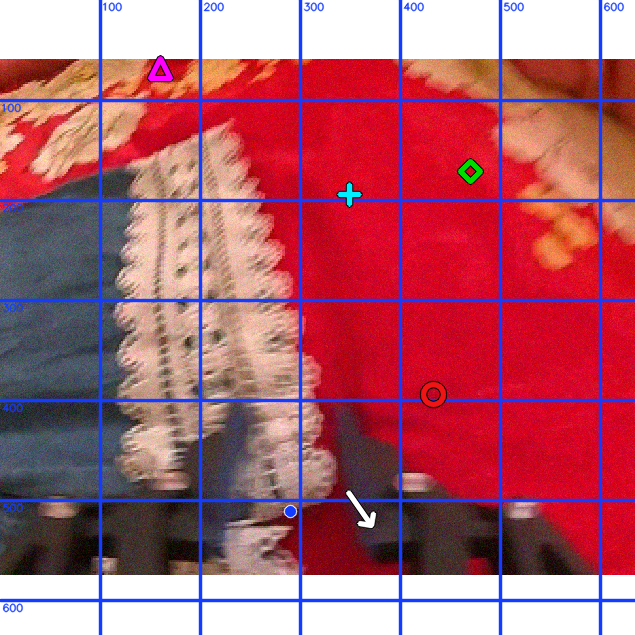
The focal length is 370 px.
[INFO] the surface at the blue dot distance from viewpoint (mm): 101
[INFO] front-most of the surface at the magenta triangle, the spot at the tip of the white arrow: spot at the tip of the white arrow
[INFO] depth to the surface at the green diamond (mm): 177
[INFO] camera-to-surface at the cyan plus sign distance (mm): 172
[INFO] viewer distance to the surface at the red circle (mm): 118
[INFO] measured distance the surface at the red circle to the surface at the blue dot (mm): 59
